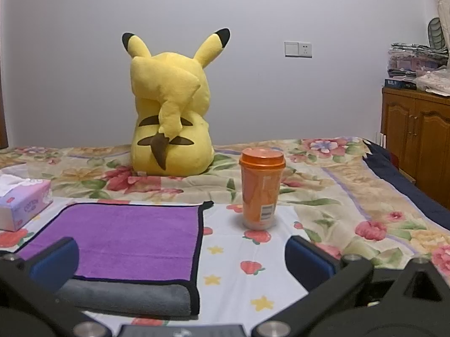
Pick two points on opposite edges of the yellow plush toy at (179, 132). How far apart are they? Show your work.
True size ~ 35.3 cm
Endpoints: (176, 53), (182, 176)
Size in pixels = sqrt((182 - 176)**2 + (176 - 53)**2) = 123 px
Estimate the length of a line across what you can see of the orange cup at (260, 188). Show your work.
True size ~ 6.4 cm
Endpoints: (242, 188), (279, 188)
Size in pixels = 279 - 242 = 37 px
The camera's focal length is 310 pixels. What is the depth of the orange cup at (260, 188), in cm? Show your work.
Distance = focal length * true size / size in pixels = 310 * 6.4 / 37 = 53.6 cm
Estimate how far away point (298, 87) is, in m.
1.761
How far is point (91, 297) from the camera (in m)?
0.341
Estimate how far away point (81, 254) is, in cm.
46.1
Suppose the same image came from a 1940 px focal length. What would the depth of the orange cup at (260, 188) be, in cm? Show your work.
Distance = focal length * true size / size in pixels = 1940 * 6.4 / 37 = 335.6 cm
